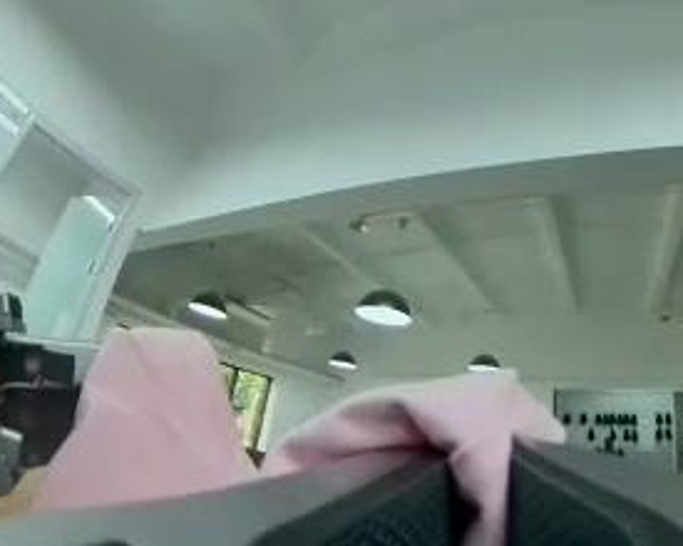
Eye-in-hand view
Prompt: Find out if point (291,410) is farther than 20 metres from the camera
Write 1 for yes and 0 for no.
Response: 0

Prompt: Is point (403,179) or point (594,187) the nearer one?
Response: point (594,187)

Prompt: Determine the distance from point (291,410) to point (281,311). Give it in m. Number only.
Response: 2.59

Prompt: Where along the depth axis is point (458,23), counting from the camera (m)? Number only.
Response: 2.11

Prompt: Which is the closer of the two, point (281,311) or point (555,100)?
Response: point (555,100)

Prompt: Give the depth of point (209,328) relative to the camera. Give it in m. Number only.
Response: 6.60

Prompt: Straight-line distance, point (555,100) to point (209,328) (m)? Number only.
Response: 6.34

